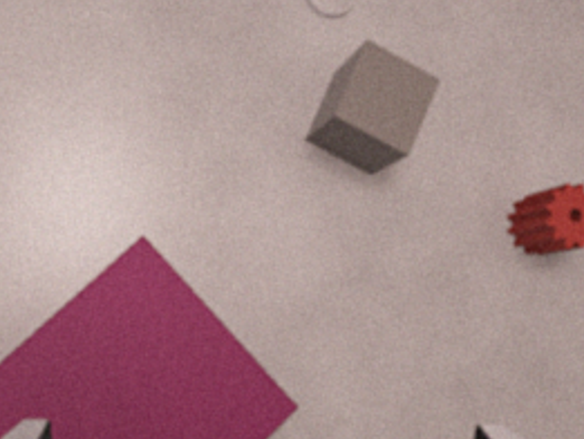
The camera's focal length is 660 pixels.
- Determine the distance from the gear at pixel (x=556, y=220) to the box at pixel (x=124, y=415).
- 0.169 m.
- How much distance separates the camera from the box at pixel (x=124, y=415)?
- 0.184 m.
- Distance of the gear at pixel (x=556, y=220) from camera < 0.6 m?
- Yes.
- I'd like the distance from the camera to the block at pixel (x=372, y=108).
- 0.231 m.
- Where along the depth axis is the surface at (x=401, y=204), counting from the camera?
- 0.262 m.
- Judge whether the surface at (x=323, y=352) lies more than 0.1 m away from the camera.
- Yes.
